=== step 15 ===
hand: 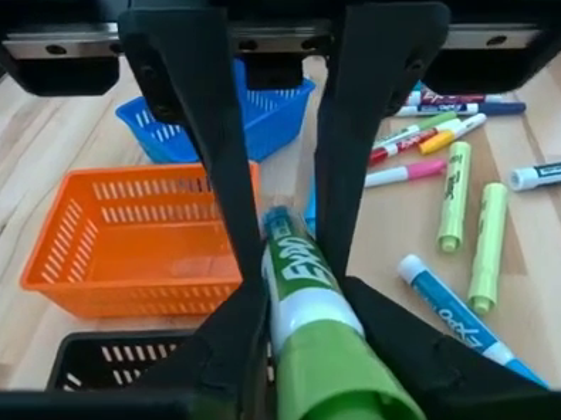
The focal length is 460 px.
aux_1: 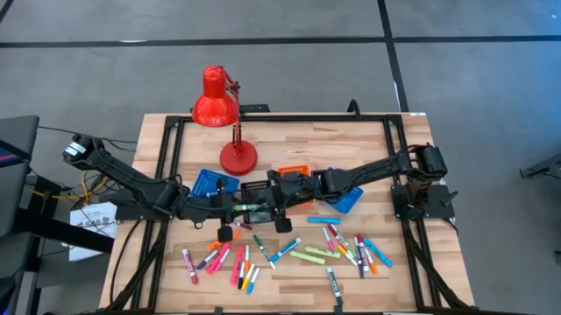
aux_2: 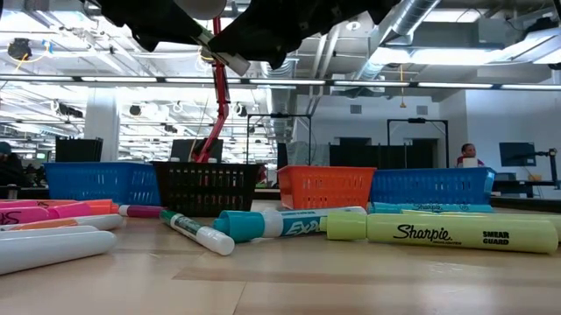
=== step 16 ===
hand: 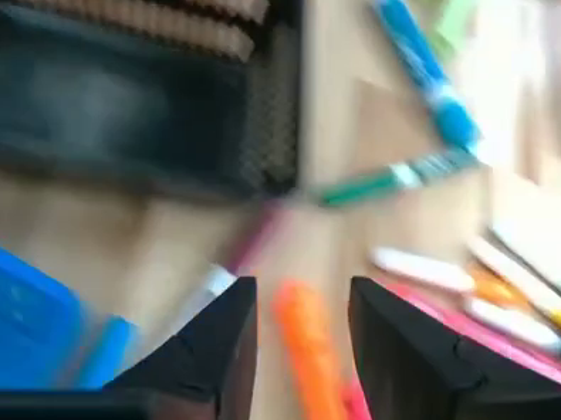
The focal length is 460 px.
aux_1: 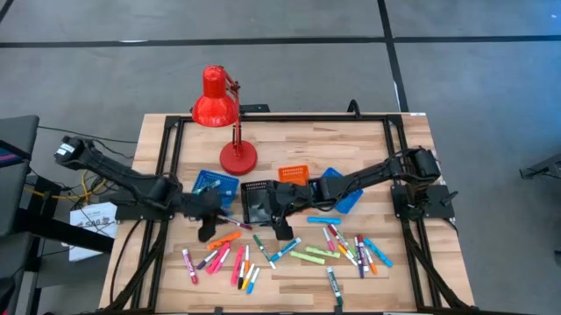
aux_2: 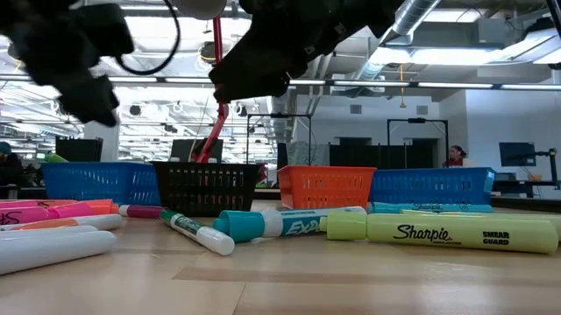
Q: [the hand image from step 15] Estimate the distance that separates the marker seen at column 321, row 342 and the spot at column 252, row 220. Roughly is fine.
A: 6cm
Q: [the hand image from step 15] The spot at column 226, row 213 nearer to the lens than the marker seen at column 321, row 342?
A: No
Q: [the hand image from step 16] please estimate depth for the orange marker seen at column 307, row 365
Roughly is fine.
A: 19cm
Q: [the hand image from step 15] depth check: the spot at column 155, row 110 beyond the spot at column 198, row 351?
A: Yes
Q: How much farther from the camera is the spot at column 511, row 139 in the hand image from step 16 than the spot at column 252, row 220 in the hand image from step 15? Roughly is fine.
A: 18cm
